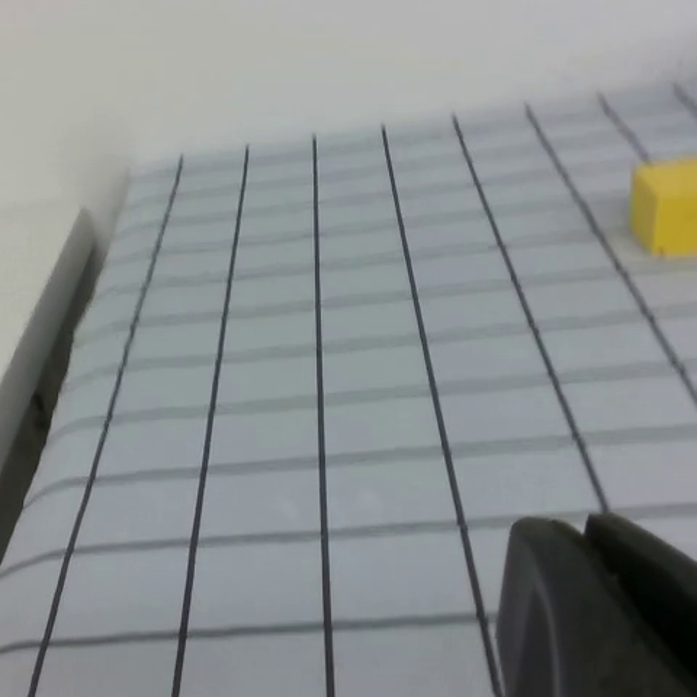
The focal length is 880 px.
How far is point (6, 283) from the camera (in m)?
0.596
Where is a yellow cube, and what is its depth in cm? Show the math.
Pixel: (668, 206)
Opposite edges: (662, 160), (662, 256)
Size in the image = 256 - 160 = 96 px
Actual size: about 5.1 cm
Distance from the camera = focal length * actual size / size in the image = 880 * 5.1 / 96 = 46.8 cm
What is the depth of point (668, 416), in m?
0.362
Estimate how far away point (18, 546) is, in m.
0.359
